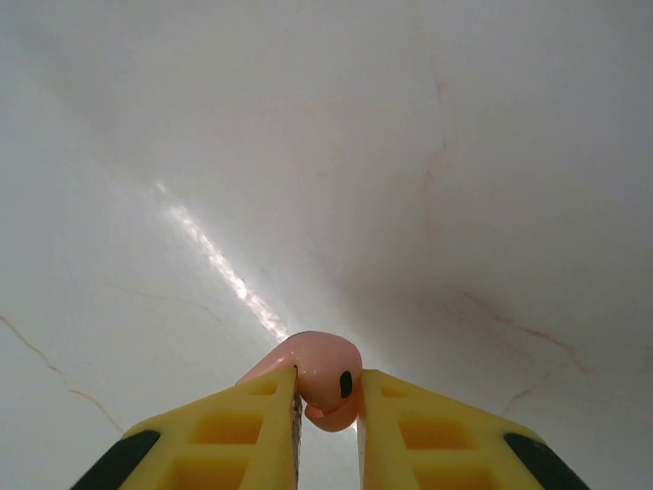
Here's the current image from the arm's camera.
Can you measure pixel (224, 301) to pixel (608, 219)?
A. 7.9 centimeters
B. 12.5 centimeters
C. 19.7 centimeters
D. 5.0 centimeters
B
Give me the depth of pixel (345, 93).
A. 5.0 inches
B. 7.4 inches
A
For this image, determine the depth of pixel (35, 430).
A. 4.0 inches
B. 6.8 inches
B
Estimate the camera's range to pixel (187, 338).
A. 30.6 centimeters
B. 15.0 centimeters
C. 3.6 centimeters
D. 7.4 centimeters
B
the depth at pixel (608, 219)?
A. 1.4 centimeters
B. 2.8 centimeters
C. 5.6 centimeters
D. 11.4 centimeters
D
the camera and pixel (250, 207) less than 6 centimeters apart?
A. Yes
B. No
B
